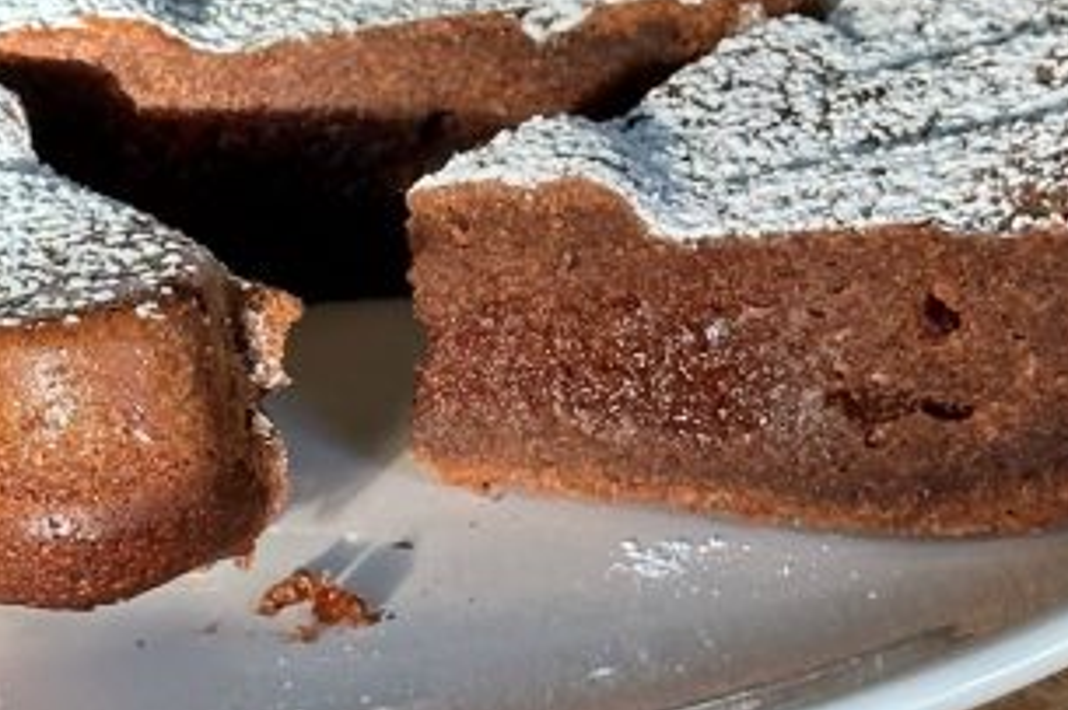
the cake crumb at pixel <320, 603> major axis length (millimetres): 13
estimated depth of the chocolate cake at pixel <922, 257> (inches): 20.1
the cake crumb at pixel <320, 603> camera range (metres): 0.498
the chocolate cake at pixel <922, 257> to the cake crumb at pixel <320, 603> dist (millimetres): 75
